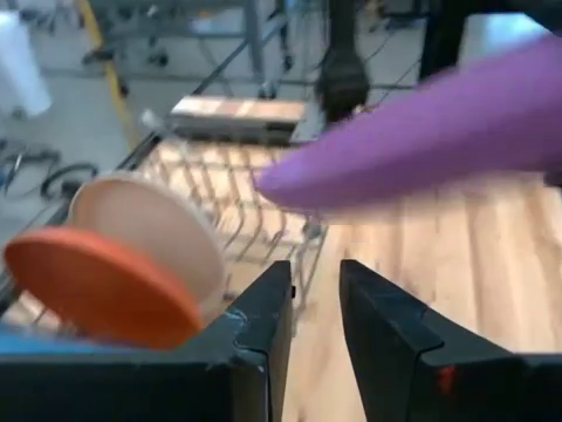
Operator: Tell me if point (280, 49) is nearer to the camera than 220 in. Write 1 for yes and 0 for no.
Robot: 1
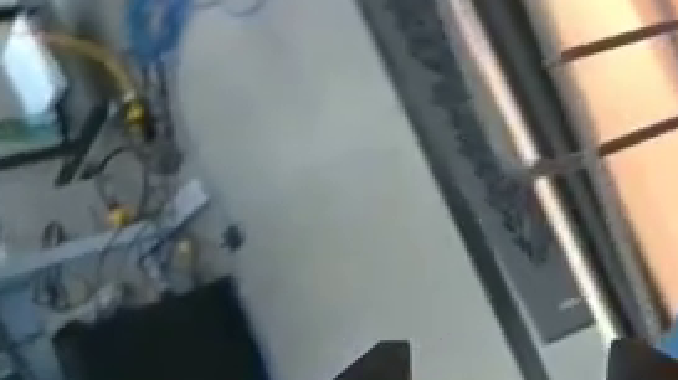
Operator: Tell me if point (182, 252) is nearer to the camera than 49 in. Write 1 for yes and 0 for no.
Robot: 0
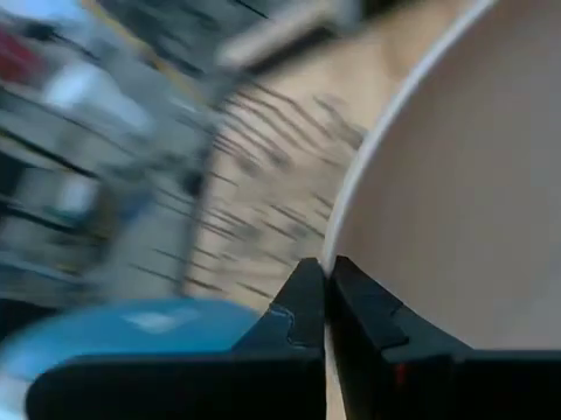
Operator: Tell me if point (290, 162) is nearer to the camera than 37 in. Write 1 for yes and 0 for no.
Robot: 1
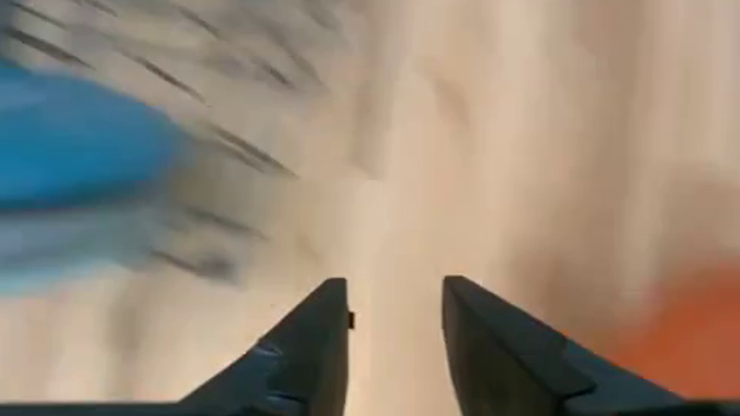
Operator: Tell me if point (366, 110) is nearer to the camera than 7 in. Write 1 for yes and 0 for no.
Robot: 0
